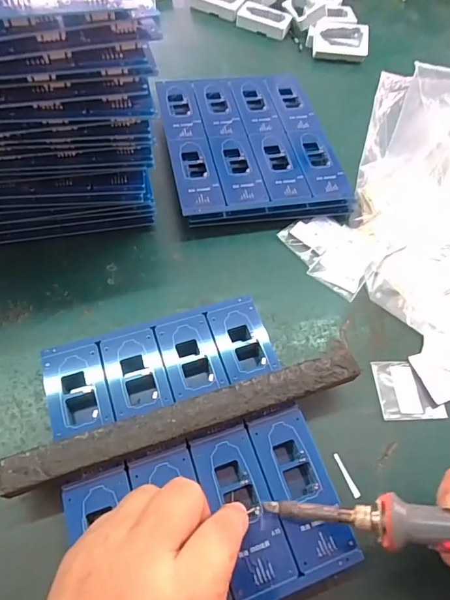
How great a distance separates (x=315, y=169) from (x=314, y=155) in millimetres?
24

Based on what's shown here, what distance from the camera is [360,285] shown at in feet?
1.219

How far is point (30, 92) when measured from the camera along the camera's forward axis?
24.7 centimetres

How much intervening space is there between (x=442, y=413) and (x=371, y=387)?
0.055m

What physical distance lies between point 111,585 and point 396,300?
29.7 cm

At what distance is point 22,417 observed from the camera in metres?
0.296

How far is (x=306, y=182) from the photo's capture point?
0.397m

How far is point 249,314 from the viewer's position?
0.329 meters

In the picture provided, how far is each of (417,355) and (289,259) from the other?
0.134 m

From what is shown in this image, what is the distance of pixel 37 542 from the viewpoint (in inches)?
10.49

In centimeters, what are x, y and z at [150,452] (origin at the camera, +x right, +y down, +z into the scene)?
(-4.8, 10.0, 27.5)

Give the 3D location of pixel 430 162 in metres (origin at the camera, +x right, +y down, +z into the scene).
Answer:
(0.178, -0.120, 0.365)

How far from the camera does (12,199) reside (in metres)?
0.323

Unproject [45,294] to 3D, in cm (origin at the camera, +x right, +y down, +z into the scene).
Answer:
(-14.7, -0.5, 34.4)

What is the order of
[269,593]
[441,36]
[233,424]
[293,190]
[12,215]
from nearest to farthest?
[269,593]
[233,424]
[12,215]
[293,190]
[441,36]

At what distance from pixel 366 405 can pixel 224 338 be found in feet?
0.400

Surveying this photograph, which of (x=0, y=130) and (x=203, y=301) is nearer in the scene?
(x=0, y=130)

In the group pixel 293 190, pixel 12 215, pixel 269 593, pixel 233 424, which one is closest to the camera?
pixel 269 593

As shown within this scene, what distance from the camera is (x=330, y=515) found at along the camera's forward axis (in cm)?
23.9

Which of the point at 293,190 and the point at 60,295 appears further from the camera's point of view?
the point at 293,190

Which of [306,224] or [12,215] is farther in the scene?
[306,224]

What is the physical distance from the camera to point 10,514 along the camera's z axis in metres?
0.268

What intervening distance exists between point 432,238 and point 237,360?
0.203 metres
